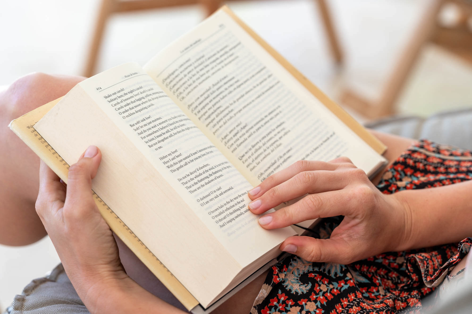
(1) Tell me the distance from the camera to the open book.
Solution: Approximately 44.8 centimeters
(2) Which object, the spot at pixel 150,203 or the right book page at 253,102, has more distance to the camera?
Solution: The right book page at 253,102
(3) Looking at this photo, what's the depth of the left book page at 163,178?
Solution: Approximately 42.8 centimeters
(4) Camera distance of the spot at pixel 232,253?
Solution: Approximately 42.0 centimeters
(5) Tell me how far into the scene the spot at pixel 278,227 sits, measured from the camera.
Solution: Approximately 43.4 centimeters
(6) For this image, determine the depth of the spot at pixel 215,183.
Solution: Approximately 44.1 centimeters
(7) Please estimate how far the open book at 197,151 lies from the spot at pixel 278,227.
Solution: Approximately 8.5 centimeters
